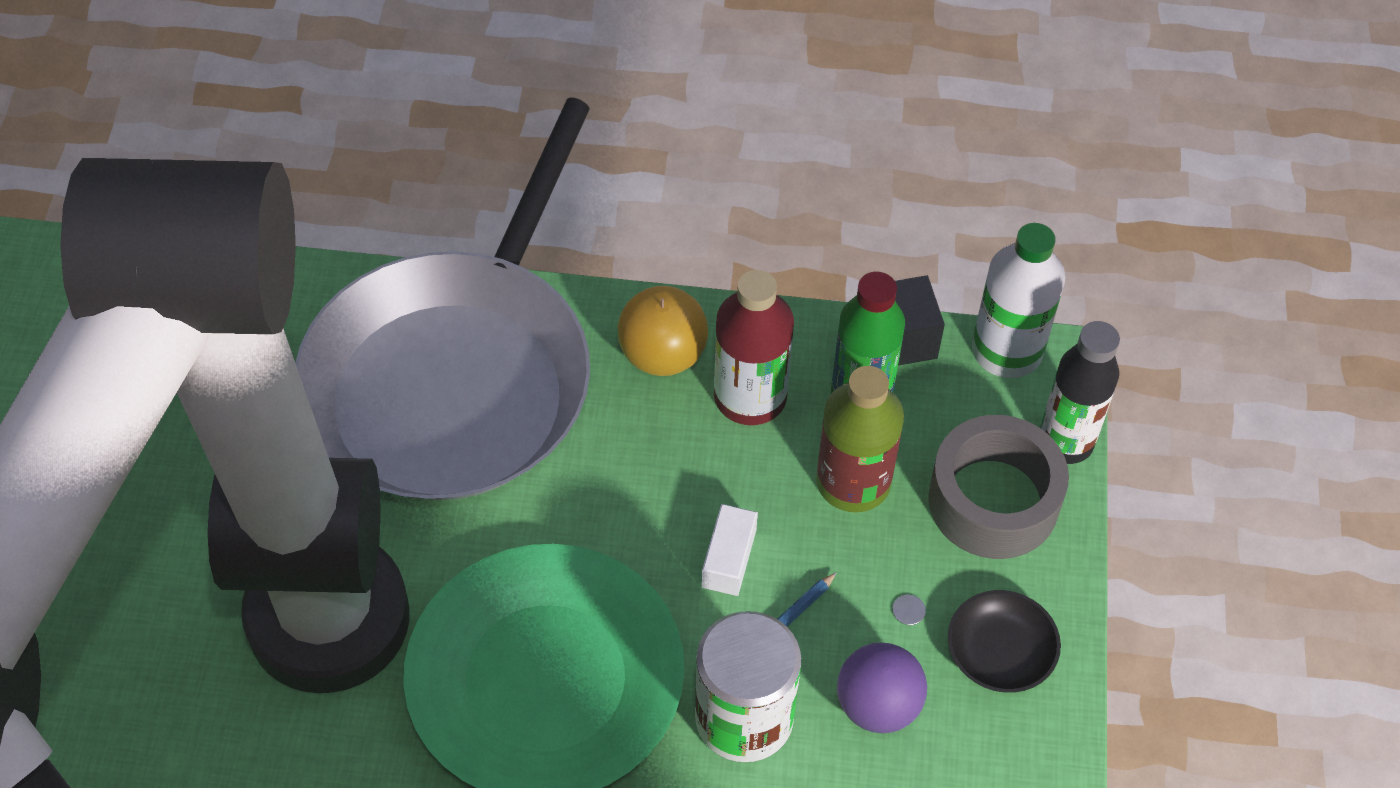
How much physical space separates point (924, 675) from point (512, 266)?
493mm

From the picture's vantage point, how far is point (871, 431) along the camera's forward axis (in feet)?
4.808

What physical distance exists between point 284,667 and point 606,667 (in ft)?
0.789

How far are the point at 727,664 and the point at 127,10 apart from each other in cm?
191.5

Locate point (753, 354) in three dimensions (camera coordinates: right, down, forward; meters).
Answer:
(0.042, -0.031, 1.511)

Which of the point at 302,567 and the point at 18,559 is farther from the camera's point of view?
the point at 302,567

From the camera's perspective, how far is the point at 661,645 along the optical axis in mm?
1473

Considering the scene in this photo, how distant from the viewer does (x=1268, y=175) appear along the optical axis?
2743 millimetres

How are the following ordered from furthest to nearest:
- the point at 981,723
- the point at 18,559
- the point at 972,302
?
1. the point at 972,302
2. the point at 981,723
3. the point at 18,559

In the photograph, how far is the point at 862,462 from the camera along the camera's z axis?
1490 millimetres

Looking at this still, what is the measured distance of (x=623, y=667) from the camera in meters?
1.476

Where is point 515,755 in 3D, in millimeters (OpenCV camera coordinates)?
(-137, 268, 1433)

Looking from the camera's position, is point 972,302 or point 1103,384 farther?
point 972,302

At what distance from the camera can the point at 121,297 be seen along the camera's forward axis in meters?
1.017

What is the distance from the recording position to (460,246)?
2658 millimetres

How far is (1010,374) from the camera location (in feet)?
5.325

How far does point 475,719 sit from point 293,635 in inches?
5.90
